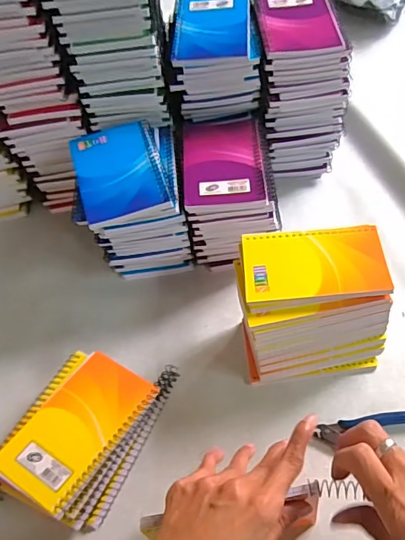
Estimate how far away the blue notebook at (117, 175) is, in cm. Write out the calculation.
Edges: (76, 183), (173, 161)
True span ≈ 10.1 cm
Span in pixels = √((173 - 76)² + (183 - 161)²) = 99 px
Focal length ≈ 470 px
Depth = focal length · true span / span in pixels = 470 · 10.1 / 99 = 47.9 cm
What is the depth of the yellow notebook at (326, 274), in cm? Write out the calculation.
Edges: (240, 275), (384, 255)
True span ≈ 13.3 cm
Span in pixels = √((384 - 240)² + (275 - 255)²) = 145 px
Depth = focal length · true span / span in pixels = 470 · 13.3 / 145 = 43.1 cm
